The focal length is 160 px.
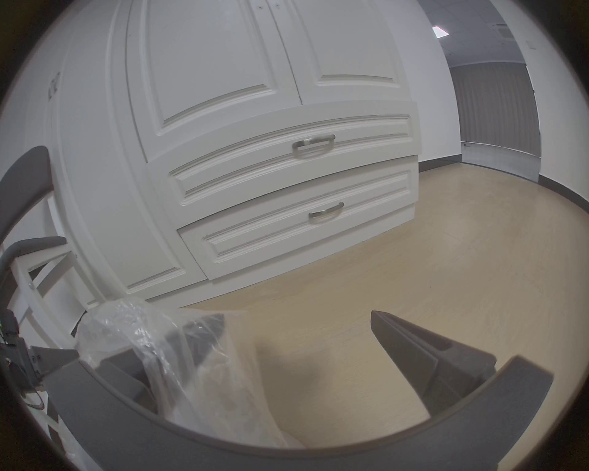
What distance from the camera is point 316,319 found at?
1.115 ft

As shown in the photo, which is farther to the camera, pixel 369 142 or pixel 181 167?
pixel 369 142

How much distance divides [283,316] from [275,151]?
396mm

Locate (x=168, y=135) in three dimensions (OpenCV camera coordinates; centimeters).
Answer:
(-28.8, -23.1, 26.4)

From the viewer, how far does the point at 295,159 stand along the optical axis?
353mm

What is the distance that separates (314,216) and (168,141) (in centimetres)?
41.6

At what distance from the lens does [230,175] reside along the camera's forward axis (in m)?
0.334

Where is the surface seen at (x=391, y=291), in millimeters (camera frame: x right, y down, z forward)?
(237, 134, 341)

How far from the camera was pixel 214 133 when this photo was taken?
0.287 metres

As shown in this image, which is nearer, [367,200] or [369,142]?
[369,142]

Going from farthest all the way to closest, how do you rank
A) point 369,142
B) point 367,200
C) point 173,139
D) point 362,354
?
point 367,200 > point 369,142 > point 173,139 > point 362,354

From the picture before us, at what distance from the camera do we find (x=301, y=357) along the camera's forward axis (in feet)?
0.890

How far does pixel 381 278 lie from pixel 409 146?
0.424m

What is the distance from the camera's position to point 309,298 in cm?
40.2

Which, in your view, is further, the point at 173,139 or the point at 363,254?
the point at 363,254

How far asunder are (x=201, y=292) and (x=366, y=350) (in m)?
0.501

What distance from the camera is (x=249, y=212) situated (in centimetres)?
39.0

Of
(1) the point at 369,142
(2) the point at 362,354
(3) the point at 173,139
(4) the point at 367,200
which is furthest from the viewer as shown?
(4) the point at 367,200

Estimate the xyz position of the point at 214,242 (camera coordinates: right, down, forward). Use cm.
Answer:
(-21.6, 1.6, 40.2)

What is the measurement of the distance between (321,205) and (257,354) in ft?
1.310

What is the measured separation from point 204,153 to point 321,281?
1.444ft

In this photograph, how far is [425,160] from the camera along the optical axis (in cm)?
108.6

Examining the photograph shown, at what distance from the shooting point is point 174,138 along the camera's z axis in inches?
10.72
